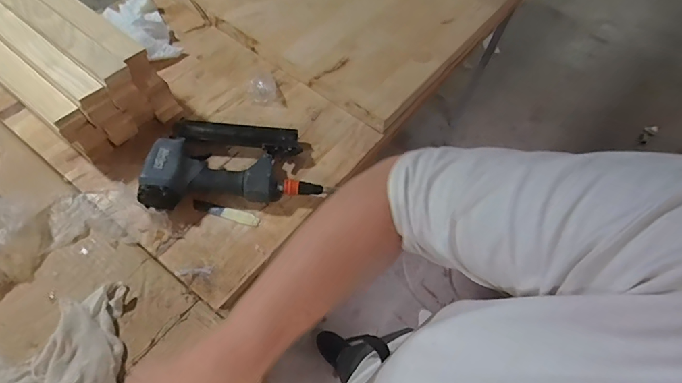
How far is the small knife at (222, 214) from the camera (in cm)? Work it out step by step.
Edges: (193, 203), (259, 222)
True span parallel to the image plane: about 11.1 cm
Span in pixels = sqrt((259 - 193)^2 + (222 - 203)^2) = 69 px
Focal length: about 400 px
Depth = focal length * true span / span in pixels = 400 * 11.1 / 69 = 64.3 cm
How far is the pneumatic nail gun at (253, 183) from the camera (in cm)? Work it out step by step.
Edges: (137, 198), (322, 187)
True span parallel to the image plane: about 30.5 cm
Span in pixels = sqrt((322 - 137)^2 + (198 - 187)^2) = 185 px
Depth = focal length * true span / span in pixels = 400 * 30.5 / 185 = 65.9 cm
